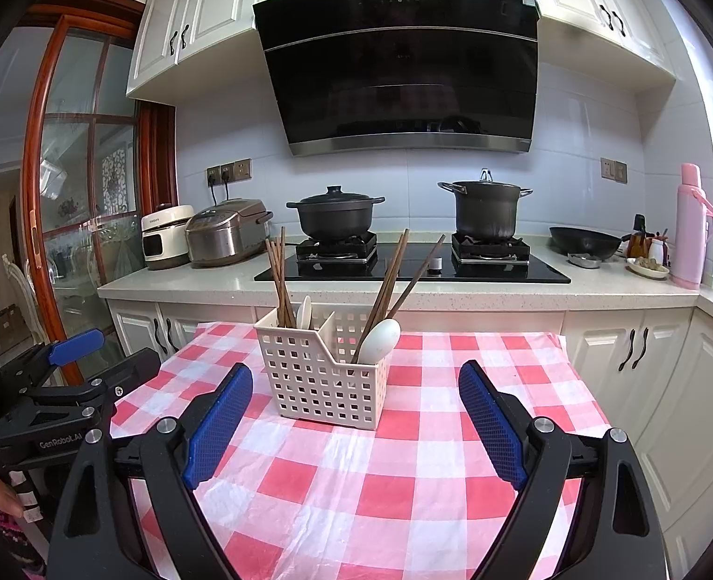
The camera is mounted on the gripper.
farther from viewpoint the spot at (316, 275) vs the spot at (548, 165):
The spot at (548, 165)
the red-and-white checked tablecloth at (402, 486) z distance from camera:
25.5cm
3D distance between the cream perforated utensil basket at (324, 379) and the spot at (468, 124):
93.1cm
